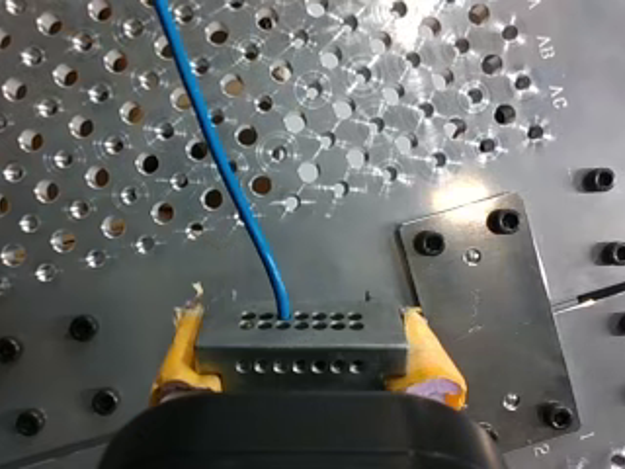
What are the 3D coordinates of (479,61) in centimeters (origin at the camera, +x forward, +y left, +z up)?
(23.6, -6.5, 6.8)

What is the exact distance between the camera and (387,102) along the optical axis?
0.234m

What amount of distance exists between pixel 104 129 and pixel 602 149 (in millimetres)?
197

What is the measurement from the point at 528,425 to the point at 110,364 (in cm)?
16.9

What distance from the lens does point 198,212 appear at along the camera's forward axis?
0.230 metres

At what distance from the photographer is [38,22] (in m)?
0.223

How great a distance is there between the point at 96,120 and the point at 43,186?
0.109 feet

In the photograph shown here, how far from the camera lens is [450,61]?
0.236 m

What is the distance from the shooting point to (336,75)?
0.232 m

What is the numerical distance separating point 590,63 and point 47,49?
0.211 m

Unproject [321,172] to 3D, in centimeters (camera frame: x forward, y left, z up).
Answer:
(23.3, -0.3, 2.4)

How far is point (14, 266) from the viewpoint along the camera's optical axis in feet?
0.740

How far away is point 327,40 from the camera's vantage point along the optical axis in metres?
0.231

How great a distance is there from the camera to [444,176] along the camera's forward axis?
0.237 metres

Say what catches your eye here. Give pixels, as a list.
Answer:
- grey connector [301, 350]
